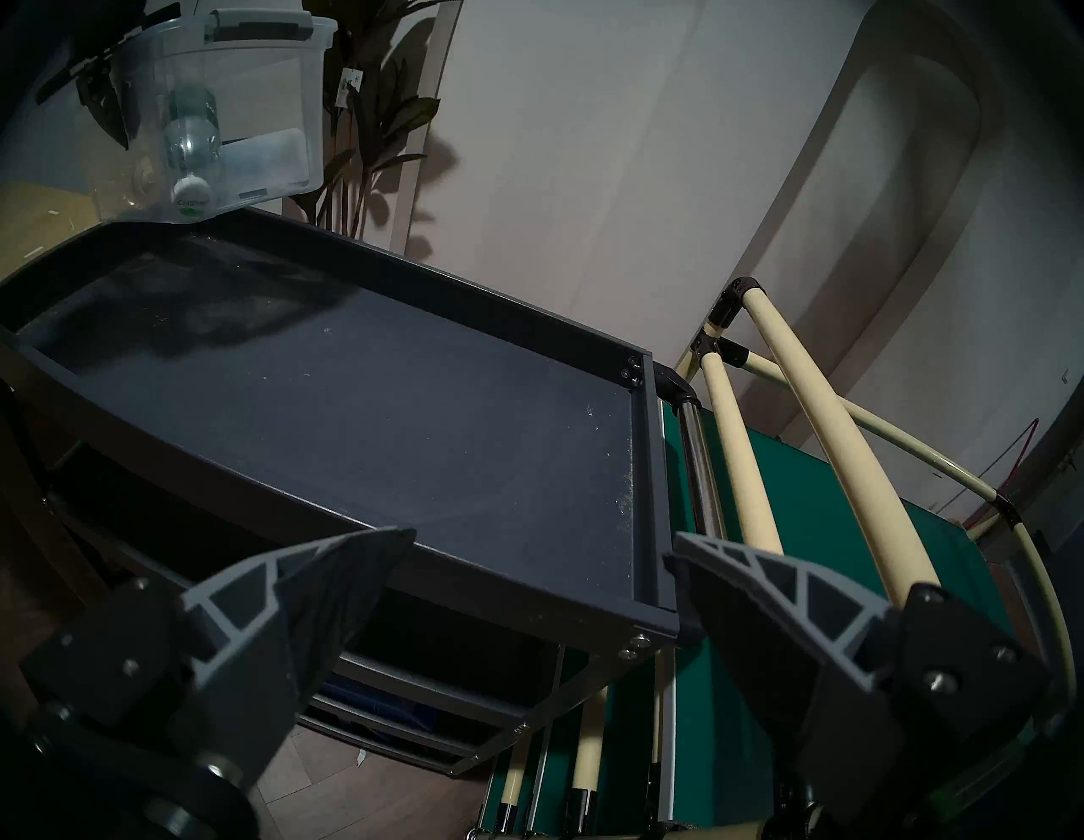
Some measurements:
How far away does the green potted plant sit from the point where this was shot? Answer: 51.5 inches
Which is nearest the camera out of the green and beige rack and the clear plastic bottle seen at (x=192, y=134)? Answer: The green and beige rack
